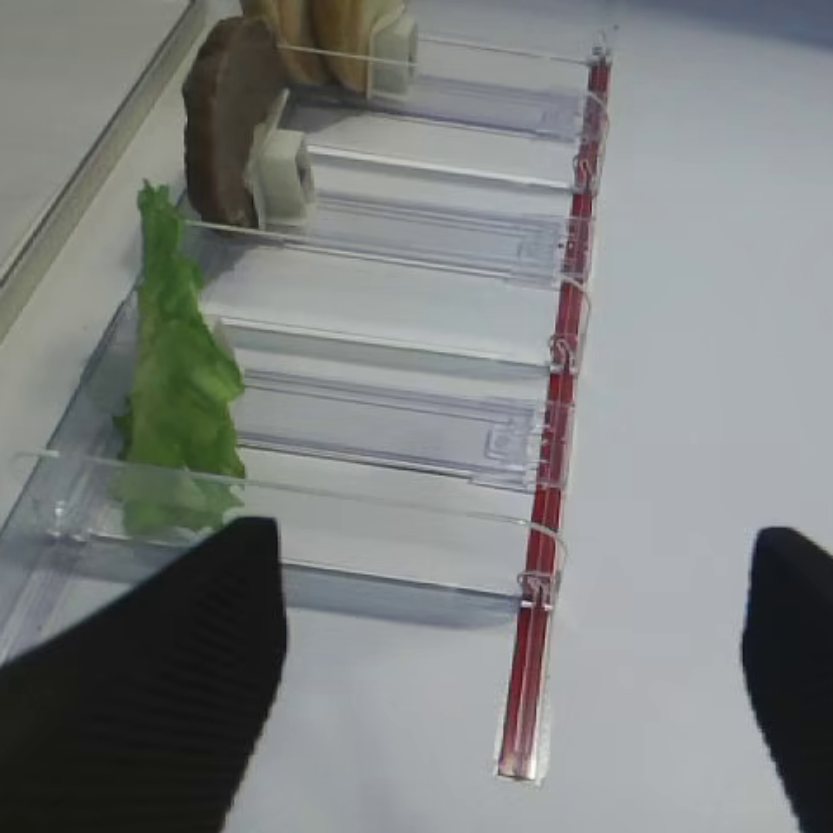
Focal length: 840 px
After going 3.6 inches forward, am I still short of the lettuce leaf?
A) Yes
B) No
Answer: A)
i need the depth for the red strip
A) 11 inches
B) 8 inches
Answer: A)
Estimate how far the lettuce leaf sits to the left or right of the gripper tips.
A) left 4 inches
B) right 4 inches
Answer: A)
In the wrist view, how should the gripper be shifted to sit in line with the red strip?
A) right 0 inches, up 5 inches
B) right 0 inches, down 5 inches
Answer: B)
